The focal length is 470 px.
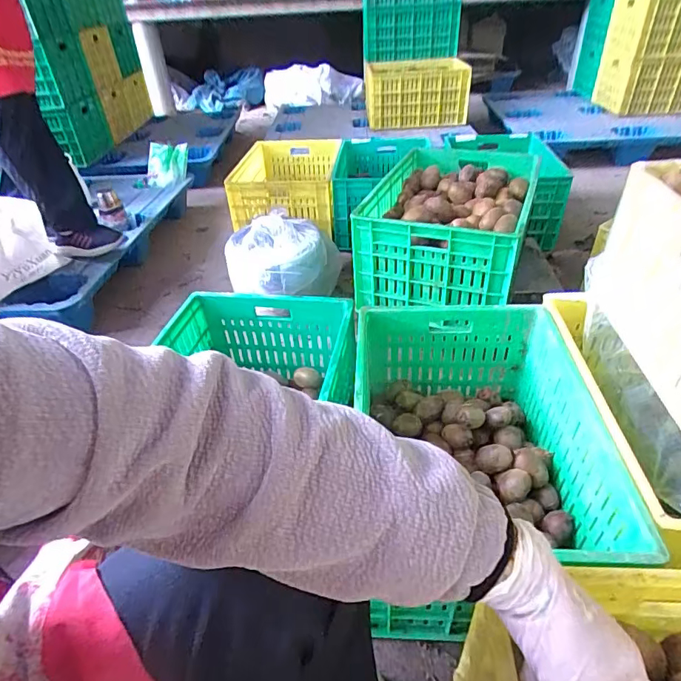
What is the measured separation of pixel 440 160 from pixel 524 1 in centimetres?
148.8

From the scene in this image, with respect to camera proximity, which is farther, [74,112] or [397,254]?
[74,112]

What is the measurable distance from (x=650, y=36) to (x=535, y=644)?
7.196 ft

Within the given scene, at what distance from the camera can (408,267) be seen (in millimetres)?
1008

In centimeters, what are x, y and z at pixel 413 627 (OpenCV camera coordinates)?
(10.5, 41.4, 67.1)

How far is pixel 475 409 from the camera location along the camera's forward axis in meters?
0.85

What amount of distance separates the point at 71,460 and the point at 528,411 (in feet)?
2.72

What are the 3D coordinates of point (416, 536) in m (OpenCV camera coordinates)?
(0.042, 0.109, 0.260)

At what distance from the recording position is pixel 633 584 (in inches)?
14.67

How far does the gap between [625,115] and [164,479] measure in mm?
2356

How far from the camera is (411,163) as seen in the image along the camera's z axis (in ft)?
4.04

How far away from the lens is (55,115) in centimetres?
195.0

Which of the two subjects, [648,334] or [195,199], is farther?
[195,199]

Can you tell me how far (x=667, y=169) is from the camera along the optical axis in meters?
0.69

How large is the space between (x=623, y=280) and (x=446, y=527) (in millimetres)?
663

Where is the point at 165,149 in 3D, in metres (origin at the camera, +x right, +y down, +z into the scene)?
(-0.720, -0.784, 1.912)

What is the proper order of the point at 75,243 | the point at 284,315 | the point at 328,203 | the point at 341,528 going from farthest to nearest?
the point at 328,203 → the point at 75,243 → the point at 284,315 → the point at 341,528

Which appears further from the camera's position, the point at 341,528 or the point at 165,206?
the point at 165,206

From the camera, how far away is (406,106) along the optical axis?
2.01m

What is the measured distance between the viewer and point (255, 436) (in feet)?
0.87

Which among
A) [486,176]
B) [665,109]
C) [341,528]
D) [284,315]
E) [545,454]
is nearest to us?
[341,528]

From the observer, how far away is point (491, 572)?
0.27 meters

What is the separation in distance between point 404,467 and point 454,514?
38mm
